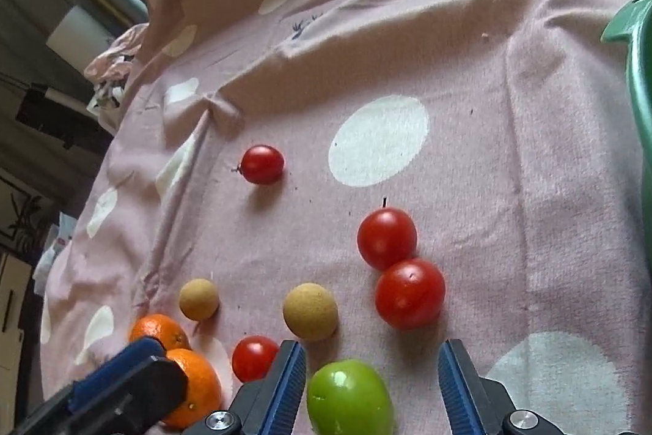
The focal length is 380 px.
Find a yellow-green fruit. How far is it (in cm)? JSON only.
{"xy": [308, 306], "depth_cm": 17.2}
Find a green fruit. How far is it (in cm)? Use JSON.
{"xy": [348, 402], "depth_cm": 13.2}
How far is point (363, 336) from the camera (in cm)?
17.5
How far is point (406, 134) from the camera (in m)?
0.216
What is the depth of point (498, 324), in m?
0.144
